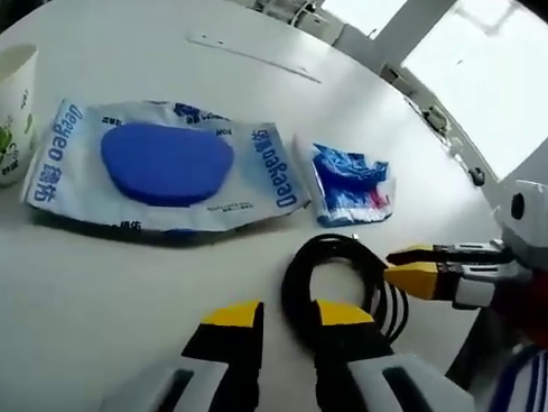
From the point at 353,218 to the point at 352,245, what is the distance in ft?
0.162

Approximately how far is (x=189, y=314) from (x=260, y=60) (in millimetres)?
420

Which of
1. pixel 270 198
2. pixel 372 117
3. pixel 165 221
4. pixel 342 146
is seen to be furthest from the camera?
pixel 372 117

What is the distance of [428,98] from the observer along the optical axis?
1962 mm

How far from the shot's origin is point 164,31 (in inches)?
11.47

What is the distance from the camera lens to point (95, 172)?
0.127 metres

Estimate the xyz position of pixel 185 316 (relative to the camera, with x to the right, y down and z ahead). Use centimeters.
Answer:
(-5.2, 6.4, 12.0)

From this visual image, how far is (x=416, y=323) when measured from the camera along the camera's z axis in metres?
0.200

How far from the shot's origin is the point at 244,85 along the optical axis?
293mm

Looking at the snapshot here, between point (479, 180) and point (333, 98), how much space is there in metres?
1.346

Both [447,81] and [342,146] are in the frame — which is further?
[447,81]

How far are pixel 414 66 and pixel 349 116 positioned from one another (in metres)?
2.641

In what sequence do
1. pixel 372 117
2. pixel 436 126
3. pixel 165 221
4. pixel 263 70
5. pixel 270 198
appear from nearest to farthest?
pixel 165 221
pixel 270 198
pixel 263 70
pixel 372 117
pixel 436 126

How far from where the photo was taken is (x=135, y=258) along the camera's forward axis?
0.123 m

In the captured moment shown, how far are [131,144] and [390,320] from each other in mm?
266

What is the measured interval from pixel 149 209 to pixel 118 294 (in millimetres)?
58

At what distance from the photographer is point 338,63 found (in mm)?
714

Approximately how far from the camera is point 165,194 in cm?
14.5

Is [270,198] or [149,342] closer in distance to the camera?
[149,342]

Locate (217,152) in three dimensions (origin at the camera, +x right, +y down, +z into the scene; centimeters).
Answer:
(-4.7, -4.4, 18.9)

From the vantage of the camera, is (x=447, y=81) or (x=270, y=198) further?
(x=447, y=81)

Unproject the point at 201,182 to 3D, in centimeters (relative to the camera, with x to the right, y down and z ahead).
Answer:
(-5.3, -1.7, 16.5)

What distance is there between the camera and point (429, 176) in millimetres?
497
